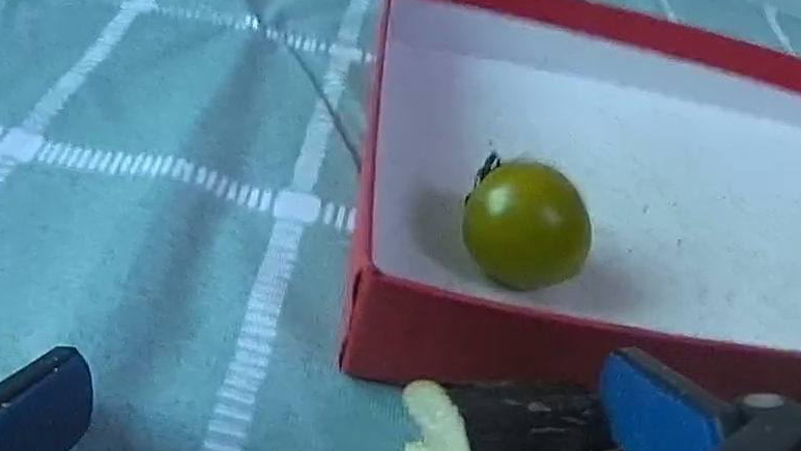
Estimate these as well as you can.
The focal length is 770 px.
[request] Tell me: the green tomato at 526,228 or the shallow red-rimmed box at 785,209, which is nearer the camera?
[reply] The green tomato.
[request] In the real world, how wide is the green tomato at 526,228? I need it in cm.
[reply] 3.5 cm.
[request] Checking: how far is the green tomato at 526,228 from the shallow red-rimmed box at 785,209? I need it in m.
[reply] 0.148 m.
